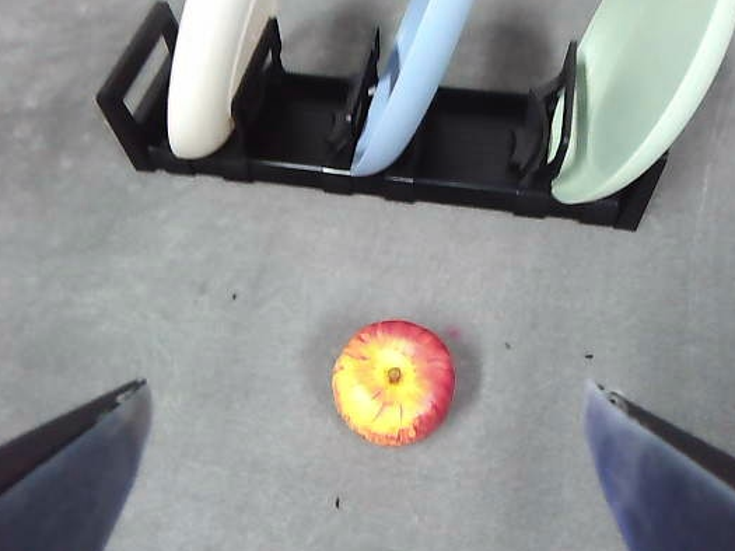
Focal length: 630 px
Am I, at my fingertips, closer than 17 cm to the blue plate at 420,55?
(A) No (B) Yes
(A)
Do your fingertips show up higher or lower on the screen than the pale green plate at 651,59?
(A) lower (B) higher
(A)
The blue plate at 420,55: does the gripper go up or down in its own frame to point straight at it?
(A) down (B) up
(B)
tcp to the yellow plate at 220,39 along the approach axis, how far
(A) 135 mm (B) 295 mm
(B)
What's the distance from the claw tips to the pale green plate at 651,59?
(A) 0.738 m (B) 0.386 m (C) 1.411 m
(B)
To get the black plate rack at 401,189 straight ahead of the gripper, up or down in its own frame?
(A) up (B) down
(B)
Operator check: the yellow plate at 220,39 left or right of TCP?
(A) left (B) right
(A)
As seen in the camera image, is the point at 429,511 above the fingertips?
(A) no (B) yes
(A)
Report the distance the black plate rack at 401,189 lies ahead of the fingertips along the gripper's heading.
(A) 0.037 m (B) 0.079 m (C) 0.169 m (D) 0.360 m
(D)
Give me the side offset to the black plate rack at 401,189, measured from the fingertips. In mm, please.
Right 15 mm.
